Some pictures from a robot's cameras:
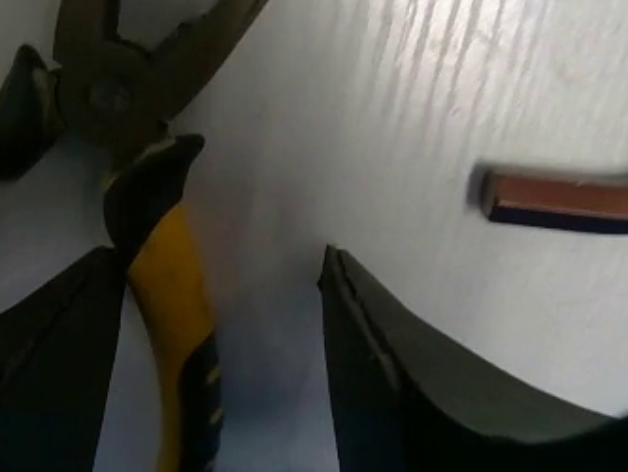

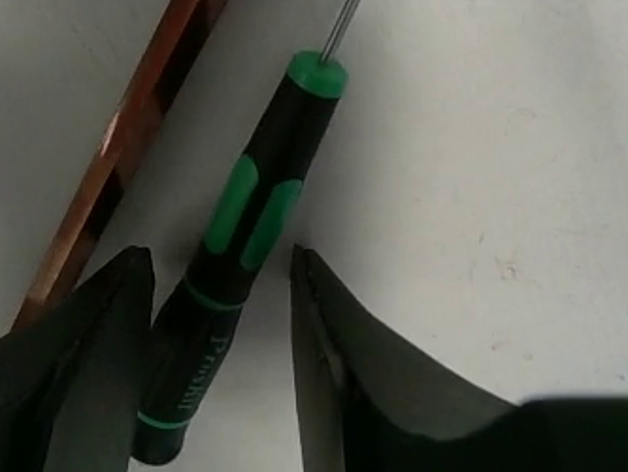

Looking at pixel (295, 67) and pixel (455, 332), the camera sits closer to pixel (295, 67).
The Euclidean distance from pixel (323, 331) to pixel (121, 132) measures 5.2 cm.
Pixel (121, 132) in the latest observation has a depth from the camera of 12.7 cm.
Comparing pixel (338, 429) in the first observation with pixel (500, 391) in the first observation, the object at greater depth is pixel (338, 429) in the first observation.
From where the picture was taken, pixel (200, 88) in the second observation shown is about 12.5 cm away.
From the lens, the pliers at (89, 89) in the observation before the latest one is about 12.6 cm away.
